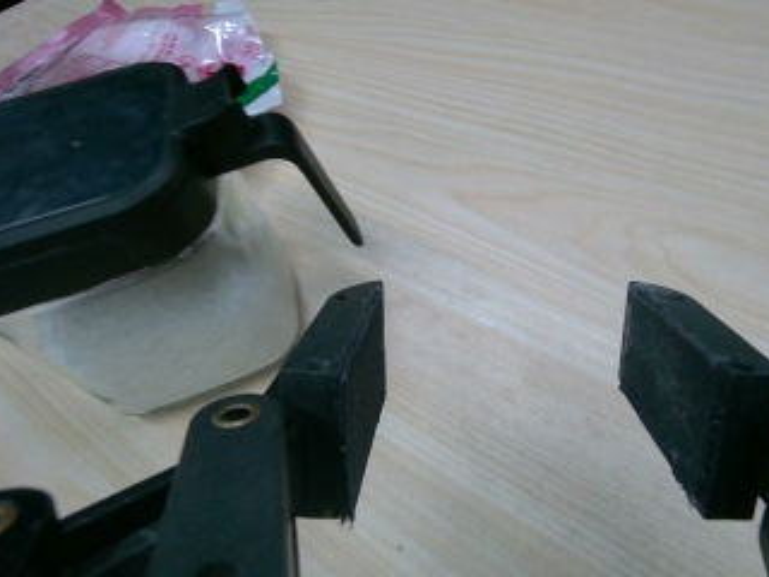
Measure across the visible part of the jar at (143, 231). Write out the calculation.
Physical size ≈ 10.3 cm
Opposite edges: (97, 77), (193, 394)
Apparent size = √((193 − 97)² + (394 − 77)²) = 331 px
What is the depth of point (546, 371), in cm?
17.8
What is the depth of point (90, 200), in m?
0.12
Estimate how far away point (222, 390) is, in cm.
18.8
